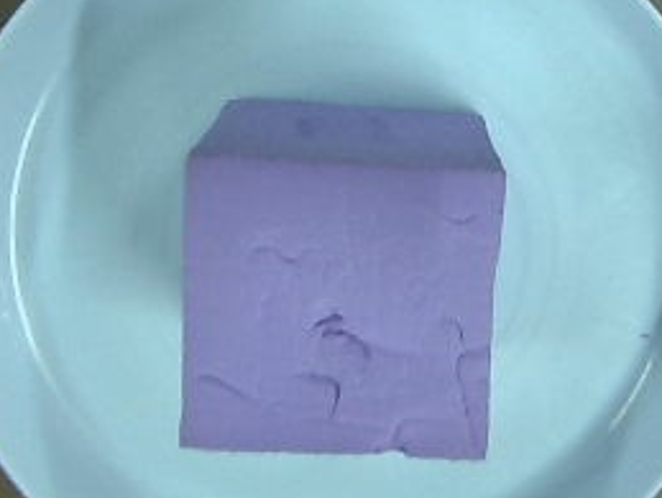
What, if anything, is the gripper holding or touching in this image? Nothing visible; no gripper is in view.
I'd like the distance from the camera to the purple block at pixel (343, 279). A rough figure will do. 9 inches.
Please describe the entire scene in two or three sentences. A single purple block sits near the middle of a pale blue dish with a curved rim. The block's broad face has several cracks and small dents, and a narrower, darker face is visible along its upper edge. The dish fills most of the view, with only small dark areas of background at the corners.
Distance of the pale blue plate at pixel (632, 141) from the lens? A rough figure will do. 11 inches.
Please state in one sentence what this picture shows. The picture shows a purple block with a cracked surface resting on a pale blue, round-edged plate.
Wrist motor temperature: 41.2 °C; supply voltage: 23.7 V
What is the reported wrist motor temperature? 41.2 °C
